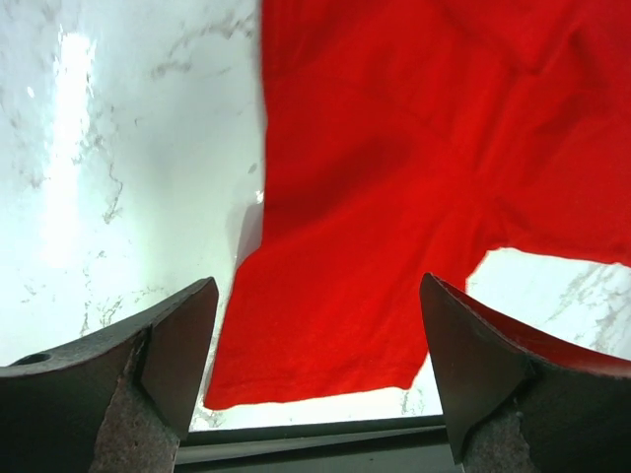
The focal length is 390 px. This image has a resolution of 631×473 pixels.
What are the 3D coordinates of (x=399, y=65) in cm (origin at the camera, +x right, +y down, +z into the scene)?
(4.1, -9.0, 19.9)

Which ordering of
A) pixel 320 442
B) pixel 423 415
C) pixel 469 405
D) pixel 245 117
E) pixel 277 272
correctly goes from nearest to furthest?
1. pixel 469 405
2. pixel 245 117
3. pixel 277 272
4. pixel 320 442
5. pixel 423 415

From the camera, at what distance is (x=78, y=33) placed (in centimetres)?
14.8

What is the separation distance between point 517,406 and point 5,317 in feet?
0.704

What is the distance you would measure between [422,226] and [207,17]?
166 mm

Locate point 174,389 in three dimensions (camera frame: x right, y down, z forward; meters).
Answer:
(-0.040, 0.041, 0.104)

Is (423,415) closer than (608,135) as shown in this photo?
No

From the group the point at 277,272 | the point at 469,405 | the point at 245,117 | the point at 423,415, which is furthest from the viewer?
the point at 423,415

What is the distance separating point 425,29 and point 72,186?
0.185 meters

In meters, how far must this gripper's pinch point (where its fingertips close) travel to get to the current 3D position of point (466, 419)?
0.069

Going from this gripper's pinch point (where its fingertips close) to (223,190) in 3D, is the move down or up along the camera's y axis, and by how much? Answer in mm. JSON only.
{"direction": "up", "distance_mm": 42}

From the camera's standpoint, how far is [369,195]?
8.80 inches

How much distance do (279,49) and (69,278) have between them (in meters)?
0.147

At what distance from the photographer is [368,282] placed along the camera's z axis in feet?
0.826

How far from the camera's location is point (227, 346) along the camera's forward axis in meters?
0.232

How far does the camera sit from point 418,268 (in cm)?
26.3

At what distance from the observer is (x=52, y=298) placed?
0.184m

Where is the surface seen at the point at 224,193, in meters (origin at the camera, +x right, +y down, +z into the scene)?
(-0.049, -0.022, 0.195)

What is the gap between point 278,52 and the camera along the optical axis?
17.6cm

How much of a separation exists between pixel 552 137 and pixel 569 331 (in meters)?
0.218

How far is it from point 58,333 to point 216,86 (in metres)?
0.145

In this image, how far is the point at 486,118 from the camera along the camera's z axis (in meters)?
0.231

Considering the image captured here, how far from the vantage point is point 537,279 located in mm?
321

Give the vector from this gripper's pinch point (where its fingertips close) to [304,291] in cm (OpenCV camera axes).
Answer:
(-0.9, 1.4, 8.7)

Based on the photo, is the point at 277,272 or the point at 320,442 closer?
the point at 277,272

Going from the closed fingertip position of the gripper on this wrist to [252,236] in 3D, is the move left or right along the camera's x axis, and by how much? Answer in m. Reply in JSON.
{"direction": "left", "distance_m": 0.035}

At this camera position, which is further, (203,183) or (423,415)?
(423,415)
